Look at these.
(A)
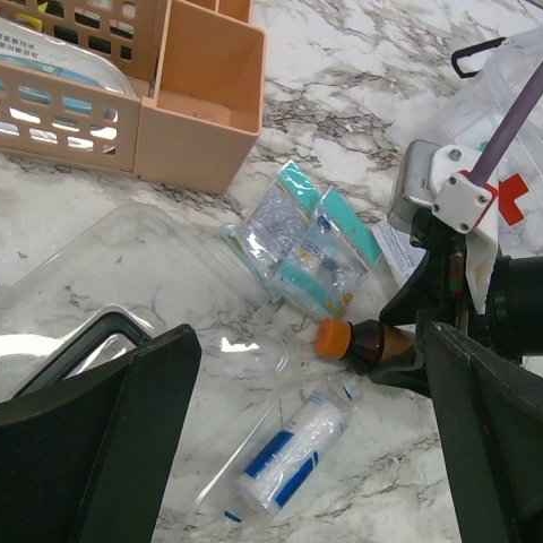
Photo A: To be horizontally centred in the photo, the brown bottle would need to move left.
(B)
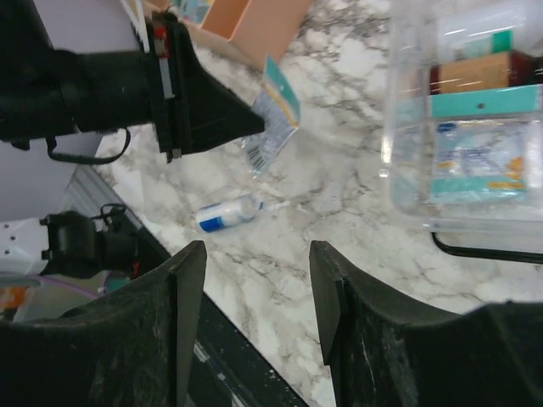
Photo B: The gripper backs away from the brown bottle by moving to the left.
